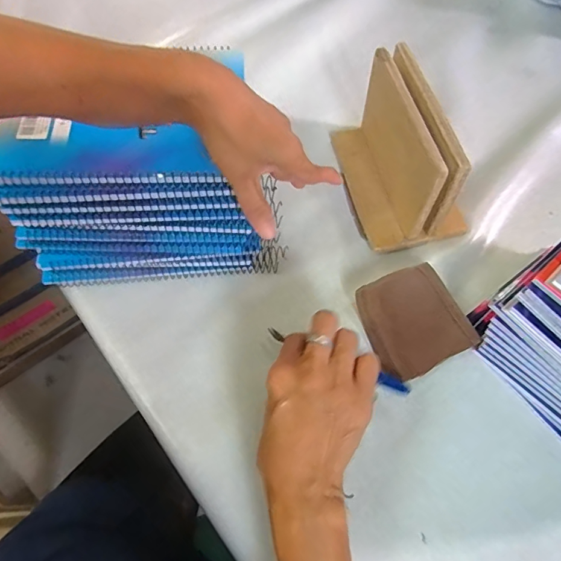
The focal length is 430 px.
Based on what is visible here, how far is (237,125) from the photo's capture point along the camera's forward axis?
27.5 centimetres

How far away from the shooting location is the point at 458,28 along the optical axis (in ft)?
1.94

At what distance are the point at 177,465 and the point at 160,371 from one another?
0.266 ft

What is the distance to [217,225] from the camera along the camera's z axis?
0.37 m

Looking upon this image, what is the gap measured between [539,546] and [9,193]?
490 millimetres

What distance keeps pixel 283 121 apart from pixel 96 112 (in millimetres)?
120

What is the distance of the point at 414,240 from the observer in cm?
43.2

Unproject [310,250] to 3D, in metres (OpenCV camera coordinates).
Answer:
(0.031, -0.031, 0.443)

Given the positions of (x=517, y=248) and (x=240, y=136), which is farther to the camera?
(x=517, y=248)

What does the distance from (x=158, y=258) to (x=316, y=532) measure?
257 mm

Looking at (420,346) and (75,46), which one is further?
(420,346)

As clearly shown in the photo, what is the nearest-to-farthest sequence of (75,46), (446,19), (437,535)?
(75,46)
(437,535)
(446,19)

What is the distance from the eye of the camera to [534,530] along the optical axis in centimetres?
33.8

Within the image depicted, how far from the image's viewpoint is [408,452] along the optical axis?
0.36 meters

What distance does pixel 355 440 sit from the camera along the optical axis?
28.8 cm

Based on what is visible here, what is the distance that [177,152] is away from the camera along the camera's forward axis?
0.34m

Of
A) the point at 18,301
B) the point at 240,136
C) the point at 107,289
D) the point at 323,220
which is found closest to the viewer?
the point at 240,136

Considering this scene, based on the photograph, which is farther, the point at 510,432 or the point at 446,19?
the point at 446,19

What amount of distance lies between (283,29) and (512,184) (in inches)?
14.17

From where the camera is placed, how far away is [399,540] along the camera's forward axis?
334mm

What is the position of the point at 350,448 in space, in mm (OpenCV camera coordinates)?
(46, 112, 288)

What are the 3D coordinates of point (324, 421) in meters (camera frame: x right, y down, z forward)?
(0.028, 0.092, 0.282)

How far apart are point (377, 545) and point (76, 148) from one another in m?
0.39
